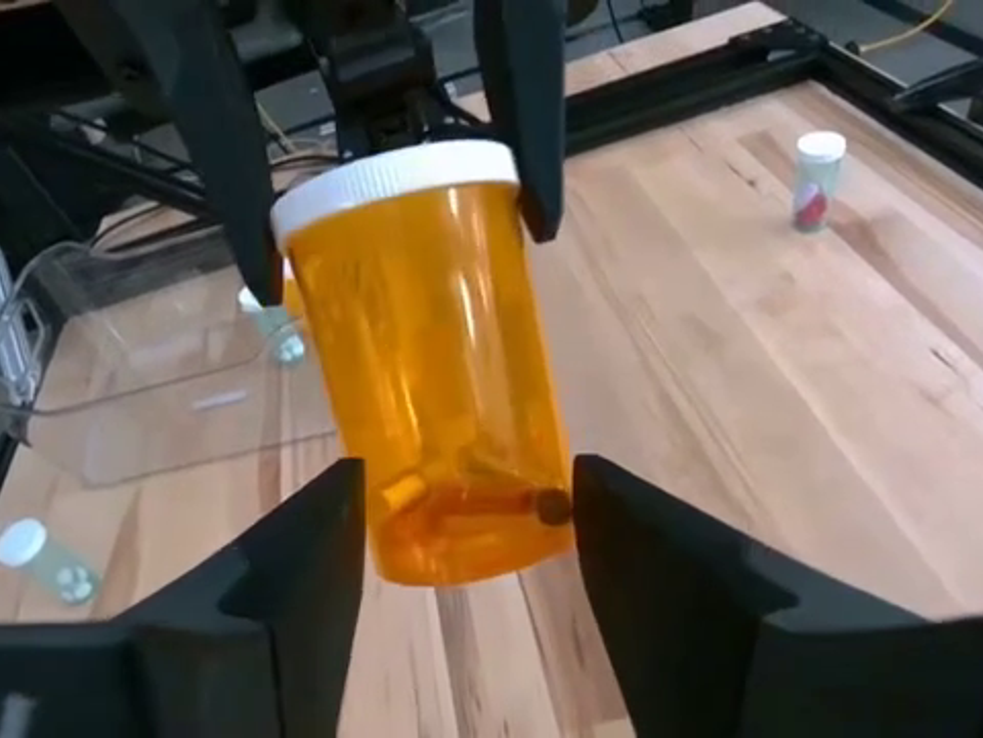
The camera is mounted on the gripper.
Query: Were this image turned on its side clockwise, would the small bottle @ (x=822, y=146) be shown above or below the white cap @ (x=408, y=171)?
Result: below
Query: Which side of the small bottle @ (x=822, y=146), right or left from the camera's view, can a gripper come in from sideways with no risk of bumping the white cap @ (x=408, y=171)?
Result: right
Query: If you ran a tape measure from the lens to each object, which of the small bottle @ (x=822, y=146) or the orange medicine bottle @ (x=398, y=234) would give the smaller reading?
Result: the orange medicine bottle
